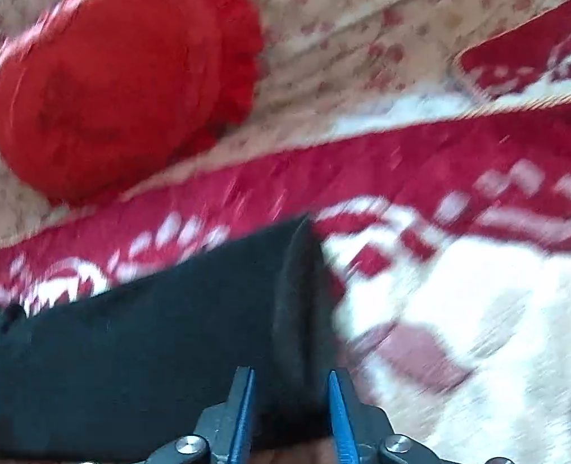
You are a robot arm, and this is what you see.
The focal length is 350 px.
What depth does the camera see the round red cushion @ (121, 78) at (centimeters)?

34.4 cm from the camera.

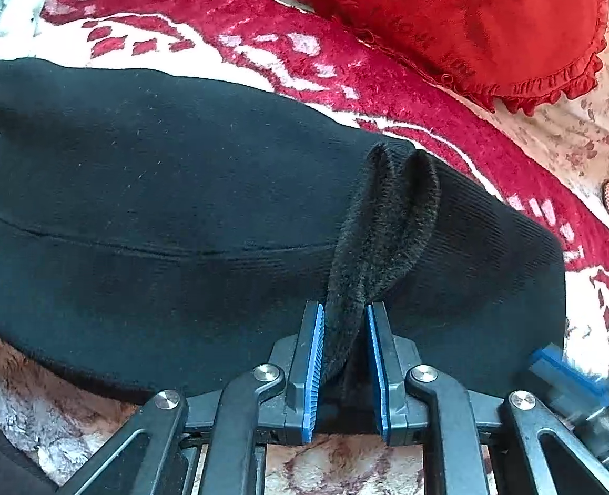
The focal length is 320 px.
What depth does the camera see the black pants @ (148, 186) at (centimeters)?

12.0 cm from the camera.

